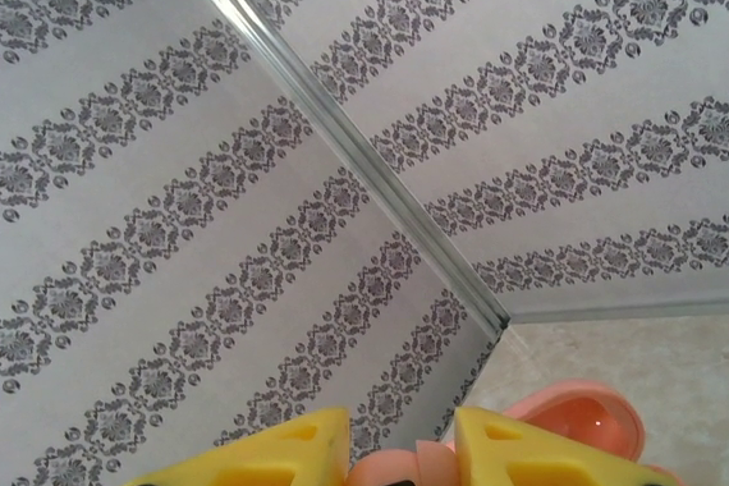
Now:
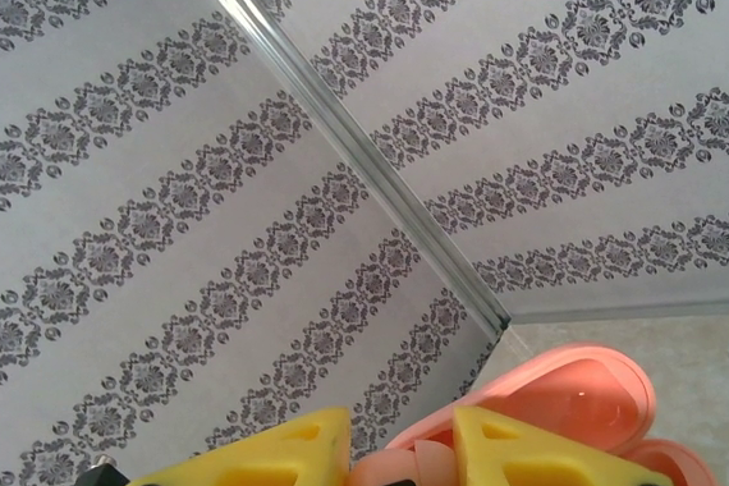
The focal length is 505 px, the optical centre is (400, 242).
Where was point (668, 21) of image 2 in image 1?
[663, 32]
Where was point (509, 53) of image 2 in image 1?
[508, 61]
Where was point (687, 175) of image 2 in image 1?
[682, 180]
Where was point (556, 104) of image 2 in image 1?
[554, 111]
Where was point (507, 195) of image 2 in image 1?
[506, 198]
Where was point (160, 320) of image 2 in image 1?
[167, 326]
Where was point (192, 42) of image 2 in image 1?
[193, 51]
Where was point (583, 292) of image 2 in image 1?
[582, 292]
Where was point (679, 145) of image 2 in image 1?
[674, 151]
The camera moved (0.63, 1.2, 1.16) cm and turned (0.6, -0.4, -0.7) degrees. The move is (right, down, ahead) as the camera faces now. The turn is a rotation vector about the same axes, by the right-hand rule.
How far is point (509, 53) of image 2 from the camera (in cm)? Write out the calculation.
In image 1: (508, 61)
Lens distortion: small
Corrected for the turn = (508, 61) rotated by (-0.6, 0.4, 0.7) degrees = (513, 68)
Parallax in y = 68 - 53 = 15 px
Pixels from centre = 68 - 242 = -174 px
Depth = (focal length · move down - pixels from centre · move ahead) / parallax = (505 · 1.2 - (-174) · 1.16) / 15 = (606 - (-201.84)) / 15 = 807.84 / 15 = 53.9 cm
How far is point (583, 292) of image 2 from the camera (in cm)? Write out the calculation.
In image 1: (582, 292)
Lens distortion: small
Corrected for the turn = (582, 292) rotated by (-0.6, 0.4, 0.7) degrees = (586, 300)
Parallax in y = 300 - 292 = 8 px, too small to triangulate
Depth by eye ≈ 72.4 cm
